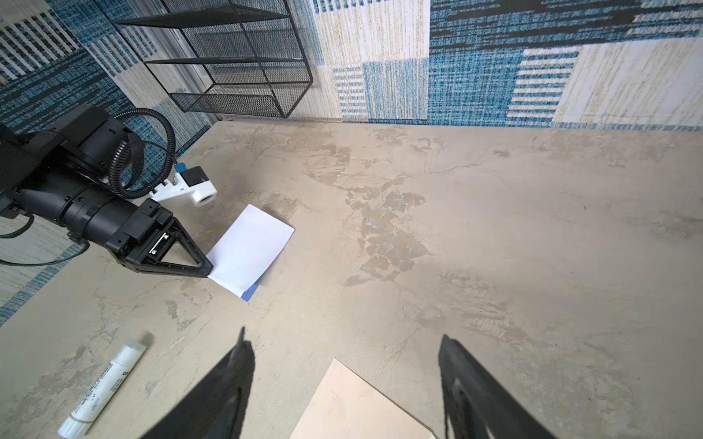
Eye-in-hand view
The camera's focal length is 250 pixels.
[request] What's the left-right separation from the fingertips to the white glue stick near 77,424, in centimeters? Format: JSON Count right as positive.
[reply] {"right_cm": -30.2}
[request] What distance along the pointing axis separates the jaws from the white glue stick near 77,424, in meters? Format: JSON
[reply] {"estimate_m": 0.091}
